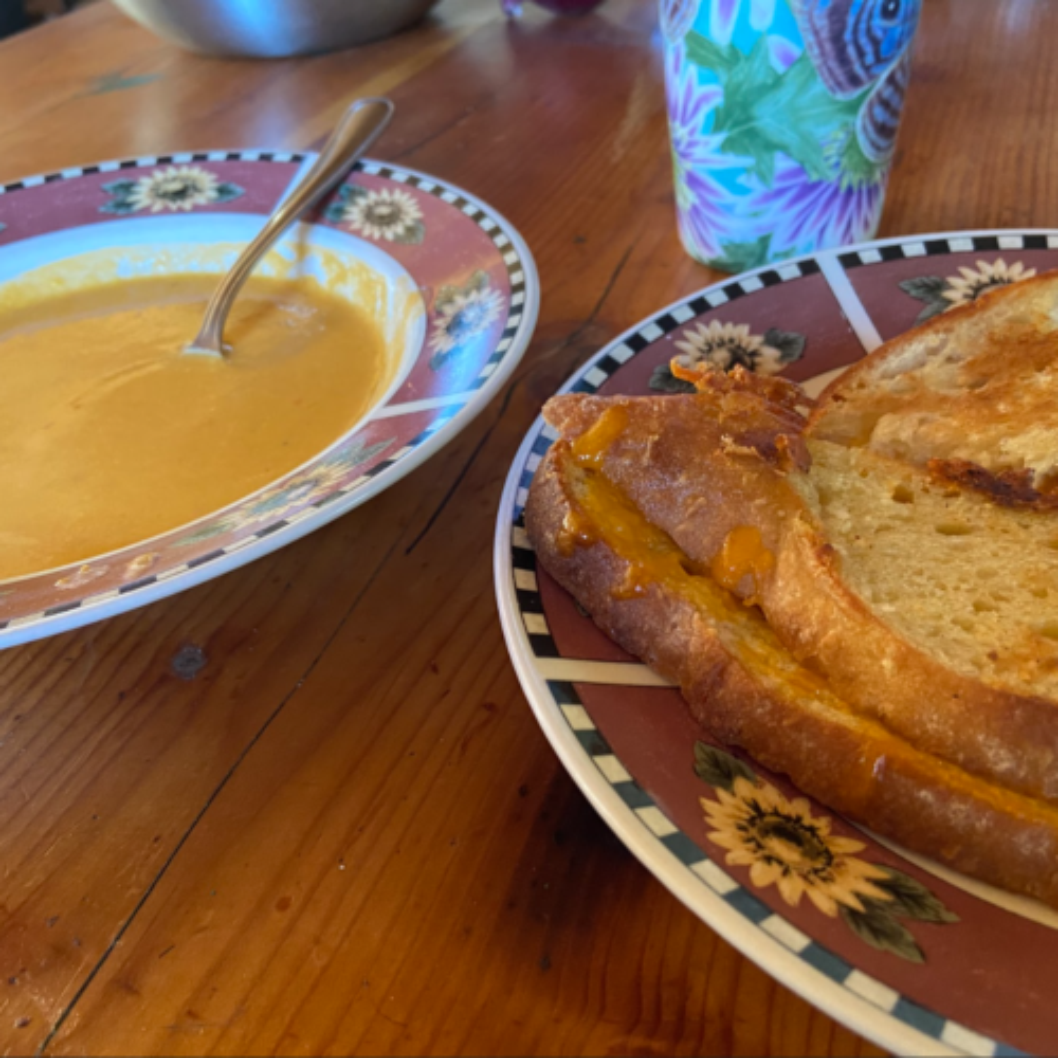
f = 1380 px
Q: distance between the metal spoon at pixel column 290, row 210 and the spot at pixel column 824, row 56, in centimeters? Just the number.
18.4
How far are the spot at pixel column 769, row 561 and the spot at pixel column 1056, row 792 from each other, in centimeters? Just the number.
8.0
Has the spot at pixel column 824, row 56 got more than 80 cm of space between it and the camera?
no
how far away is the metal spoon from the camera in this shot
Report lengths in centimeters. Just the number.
47.4
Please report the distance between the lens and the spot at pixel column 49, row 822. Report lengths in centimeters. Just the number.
32.1
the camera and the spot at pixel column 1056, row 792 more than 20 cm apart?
yes
